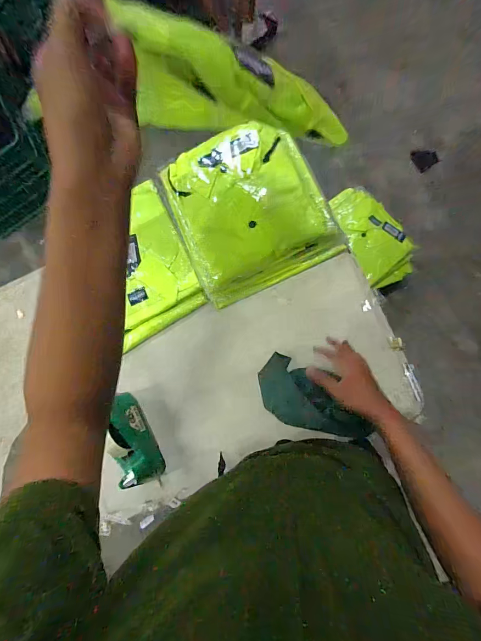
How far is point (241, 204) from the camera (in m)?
0.625
